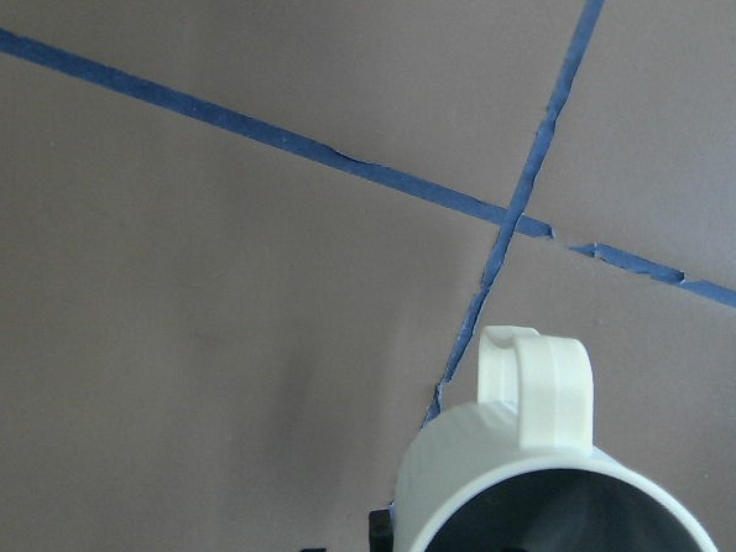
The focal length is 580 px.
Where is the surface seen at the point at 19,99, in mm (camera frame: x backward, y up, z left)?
(-268, 82, 162)

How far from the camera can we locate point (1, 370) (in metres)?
0.30

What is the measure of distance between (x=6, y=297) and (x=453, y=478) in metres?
0.24

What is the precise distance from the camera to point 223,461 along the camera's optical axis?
33.2cm

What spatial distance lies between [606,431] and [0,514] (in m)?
0.36

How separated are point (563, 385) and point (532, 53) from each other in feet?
0.67

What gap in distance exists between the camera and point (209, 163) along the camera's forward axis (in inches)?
11.40

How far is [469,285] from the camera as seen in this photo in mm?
331

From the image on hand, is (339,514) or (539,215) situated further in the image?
(339,514)

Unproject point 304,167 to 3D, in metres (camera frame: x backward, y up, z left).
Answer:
(-0.298, 0.056, 0.033)

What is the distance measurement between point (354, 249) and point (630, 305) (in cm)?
17.7

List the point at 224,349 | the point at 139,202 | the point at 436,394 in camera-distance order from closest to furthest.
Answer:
the point at 139,202
the point at 224,349
the point at 436,394

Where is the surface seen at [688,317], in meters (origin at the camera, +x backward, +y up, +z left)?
(-0.364, -0.026, -0.204)

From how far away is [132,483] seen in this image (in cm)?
32.6

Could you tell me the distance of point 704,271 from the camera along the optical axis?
0.36 meters

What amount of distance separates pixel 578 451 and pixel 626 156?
0.22m

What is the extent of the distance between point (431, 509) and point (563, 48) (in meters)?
0.25

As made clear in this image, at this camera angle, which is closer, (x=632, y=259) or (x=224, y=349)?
(x=224, y=349)

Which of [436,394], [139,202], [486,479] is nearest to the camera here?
[486,479]

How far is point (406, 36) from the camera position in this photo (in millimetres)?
291

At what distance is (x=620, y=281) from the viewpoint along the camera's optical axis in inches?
13.72

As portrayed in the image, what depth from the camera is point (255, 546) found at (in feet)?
1.15

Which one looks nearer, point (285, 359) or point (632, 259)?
point (285, 359)
